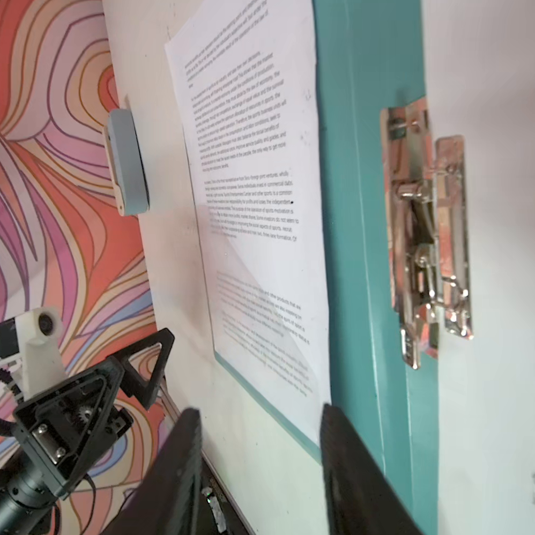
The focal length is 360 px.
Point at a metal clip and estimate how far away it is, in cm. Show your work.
Pixel: (424, 166)
Endpoints: (420, 100), (434, 356)
Span in pixels = sqrt((434 - 420)**2 + (356 - 100)**2) = 256 px
True span ~ 9.9 cm
Distance from the camera = focal length * true span / span in pixels = 360 * 9.9 / 256 = 13.9 cm
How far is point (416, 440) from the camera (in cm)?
16.9
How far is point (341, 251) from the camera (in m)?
0.193
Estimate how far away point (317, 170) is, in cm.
19.9
